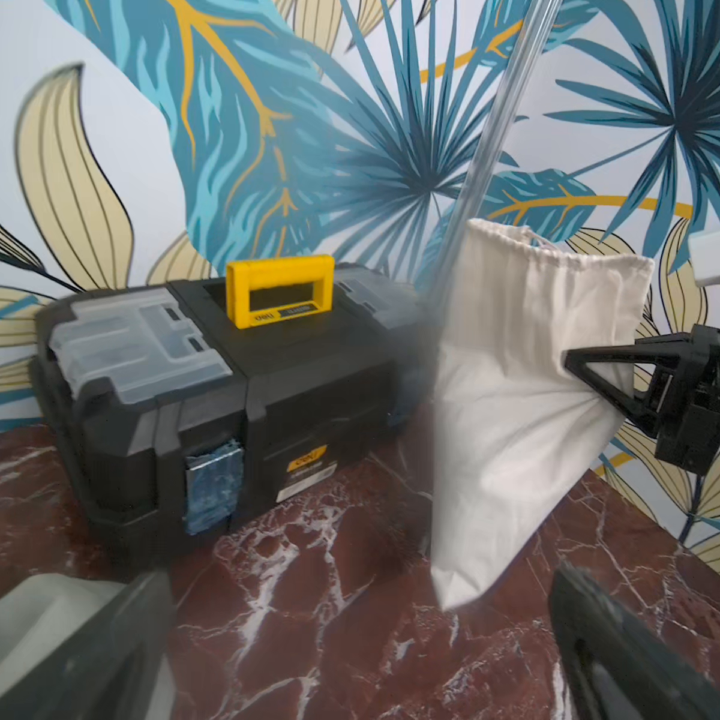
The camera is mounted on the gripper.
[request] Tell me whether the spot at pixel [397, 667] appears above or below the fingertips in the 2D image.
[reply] Below.
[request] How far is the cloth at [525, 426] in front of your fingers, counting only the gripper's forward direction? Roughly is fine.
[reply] Roughly 205 mm.
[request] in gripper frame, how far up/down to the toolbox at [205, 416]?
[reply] Down: 84 mm.
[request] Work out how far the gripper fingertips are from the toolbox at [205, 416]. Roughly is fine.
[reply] Roughly 237 mm.
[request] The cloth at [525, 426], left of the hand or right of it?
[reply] Right.
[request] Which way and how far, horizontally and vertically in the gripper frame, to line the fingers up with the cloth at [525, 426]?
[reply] Right: 134 mm, then down: 105 mm.
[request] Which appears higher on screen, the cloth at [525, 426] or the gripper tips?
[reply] The cloth at [525, 426].
